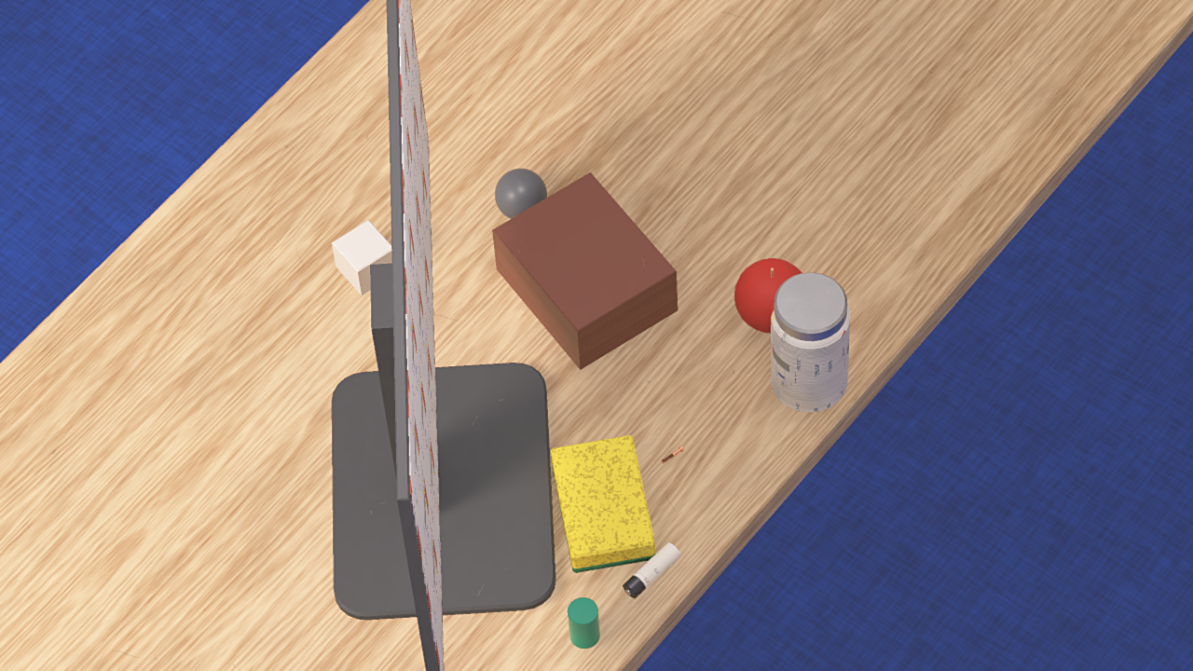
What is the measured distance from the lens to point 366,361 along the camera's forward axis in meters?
2.89

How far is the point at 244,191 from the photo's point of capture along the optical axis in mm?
2981

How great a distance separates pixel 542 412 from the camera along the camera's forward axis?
2.84 metres

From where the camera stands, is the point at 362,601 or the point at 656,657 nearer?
the point at 362,601

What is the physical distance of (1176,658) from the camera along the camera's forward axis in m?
3.50

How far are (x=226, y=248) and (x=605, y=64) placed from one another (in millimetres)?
357

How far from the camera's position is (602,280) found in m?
2.85

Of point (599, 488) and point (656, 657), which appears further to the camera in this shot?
point (656, 657)

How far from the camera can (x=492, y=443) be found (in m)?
2.83

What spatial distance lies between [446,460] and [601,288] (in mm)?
182

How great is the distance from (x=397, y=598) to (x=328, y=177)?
0.41 meters

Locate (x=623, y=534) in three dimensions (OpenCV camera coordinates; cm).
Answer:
(2.0, 15.2, 276.2)

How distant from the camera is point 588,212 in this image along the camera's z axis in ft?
9.47

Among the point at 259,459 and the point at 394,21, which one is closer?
the point at 394,21

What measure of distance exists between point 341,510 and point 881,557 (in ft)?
2.99

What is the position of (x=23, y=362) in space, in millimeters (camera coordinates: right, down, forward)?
(-458, 21, 2899)

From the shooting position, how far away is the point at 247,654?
274.8 centimetres
